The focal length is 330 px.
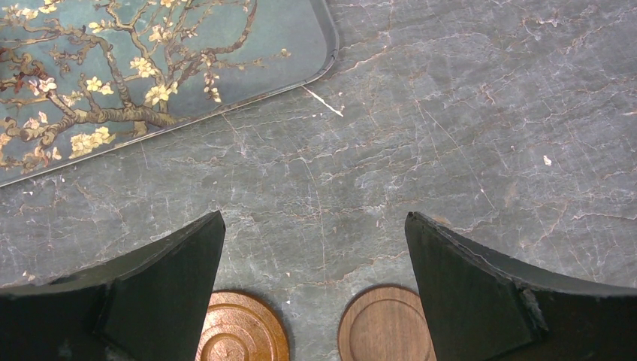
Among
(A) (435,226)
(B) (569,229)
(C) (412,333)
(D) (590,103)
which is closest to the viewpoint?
(A) (435,226)

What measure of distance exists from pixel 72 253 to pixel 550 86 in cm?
48.6

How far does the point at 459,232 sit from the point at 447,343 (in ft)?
0.70

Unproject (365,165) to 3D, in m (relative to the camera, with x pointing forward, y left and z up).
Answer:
(0.308, -0.046, 0.015)

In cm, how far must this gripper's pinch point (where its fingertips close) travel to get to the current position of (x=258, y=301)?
16.0

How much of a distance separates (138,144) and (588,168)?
0.43 metres

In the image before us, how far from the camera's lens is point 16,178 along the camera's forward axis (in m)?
0.30

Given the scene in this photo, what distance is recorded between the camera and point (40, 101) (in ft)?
1.04

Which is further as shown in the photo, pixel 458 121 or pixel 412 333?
pixel 458 121

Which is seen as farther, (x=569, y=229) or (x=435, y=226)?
(x=569, y=229)

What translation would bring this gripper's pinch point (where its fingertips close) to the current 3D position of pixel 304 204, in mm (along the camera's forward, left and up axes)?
(153, 10, -4)

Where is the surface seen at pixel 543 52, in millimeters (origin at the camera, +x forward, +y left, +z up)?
(328, -231, 132)

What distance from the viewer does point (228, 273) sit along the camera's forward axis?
292mm

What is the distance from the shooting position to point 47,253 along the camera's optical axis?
11.68 inches

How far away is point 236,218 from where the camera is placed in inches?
11.83

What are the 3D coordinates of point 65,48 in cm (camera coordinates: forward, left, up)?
(32.4, 25.3, 13.4)

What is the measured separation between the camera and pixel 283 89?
0.31 meters

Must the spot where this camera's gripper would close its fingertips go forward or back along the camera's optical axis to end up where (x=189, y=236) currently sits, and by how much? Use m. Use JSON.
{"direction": "back", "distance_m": 0.039}

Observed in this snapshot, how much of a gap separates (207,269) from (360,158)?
0.687 ft

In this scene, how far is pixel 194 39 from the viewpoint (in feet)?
1.07

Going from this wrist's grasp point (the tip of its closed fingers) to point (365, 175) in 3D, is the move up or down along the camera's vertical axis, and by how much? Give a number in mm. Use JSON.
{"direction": "up", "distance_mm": 22}

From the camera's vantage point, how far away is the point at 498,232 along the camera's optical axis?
0.972ft

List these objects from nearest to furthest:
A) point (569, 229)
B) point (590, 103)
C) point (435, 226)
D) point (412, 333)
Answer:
point (435, 226) → point (412, 333) → point (569, 229) → point (590, 103)

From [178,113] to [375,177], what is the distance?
0.656 feet

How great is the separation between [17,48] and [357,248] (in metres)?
0.39

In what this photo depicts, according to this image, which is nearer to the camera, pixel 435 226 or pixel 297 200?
pixel 435 226

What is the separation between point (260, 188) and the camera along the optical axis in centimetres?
30.5
